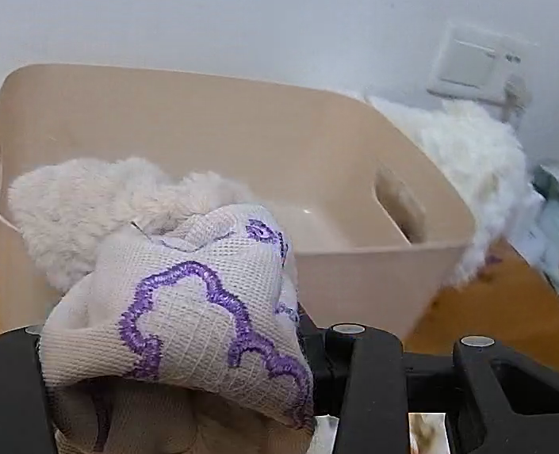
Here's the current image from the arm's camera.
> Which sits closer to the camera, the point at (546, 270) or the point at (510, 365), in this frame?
point at (510, 365)
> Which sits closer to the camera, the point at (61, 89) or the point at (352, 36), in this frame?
point at (61, 89)
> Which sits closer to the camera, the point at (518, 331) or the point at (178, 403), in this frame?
point at (178, 403)
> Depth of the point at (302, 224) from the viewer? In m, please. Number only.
0.528
